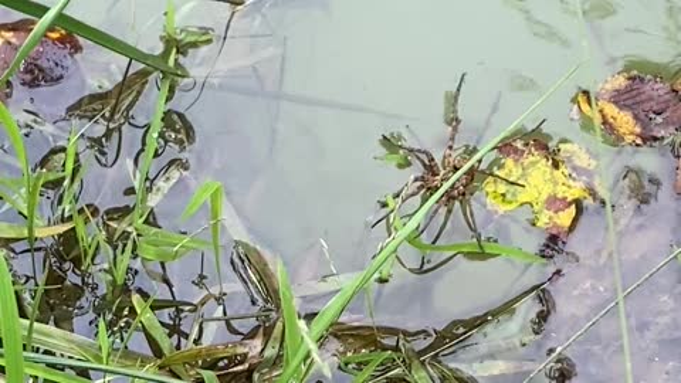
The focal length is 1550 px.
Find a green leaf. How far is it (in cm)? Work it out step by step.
Location: (102, 339)
Endpoints: (100, 317), (107, 363)
Apparent span = sqrt((107 - 100)^2 + (363 - 317)^2) = 47 px
Actual span ≈ 1.7 cm
Depth = focal length * actual span / apparent span = 1550 * 1.7 / 47 = 56.1 cm
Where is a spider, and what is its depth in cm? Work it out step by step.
Location: (441, 173)
Endpoints: (434, 243), (464, 73)
Apparent span = sqrt((464 - 434)^2 + (243 - 73)^2) = 173 px
Actual span ≈ 6.9 cm
Depth = focal length * actual span / apparent span = 1550 * 6.9 / 173 = 61.8 cm
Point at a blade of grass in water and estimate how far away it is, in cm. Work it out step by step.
Location: (466, 246)
Endpoints: (393, 224), (544, 263)
Apparent span = sqrt((544 - 393)^2 + (263 - 224)^2) = 156 px
Actual span ≈ 6.1 cm
Depth = focal length * actual span / apparent span = 1550 * 6.1 / 156 = 60.6 cm
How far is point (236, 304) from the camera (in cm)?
60.3
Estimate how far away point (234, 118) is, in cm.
62.5
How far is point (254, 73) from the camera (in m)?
0.630
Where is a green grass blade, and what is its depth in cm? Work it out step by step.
Location: (288, 315)
Endpoints: (280, 260), (290, 362)
Apparent span = sqrt((290 - 280)^2 + (362 - 260)^2) = 102 px
Actual span ≈ 3.5 cm
Depth = focal length * actual span / apparent span = 1550 * 3.5 / 102 = 53.2 cm
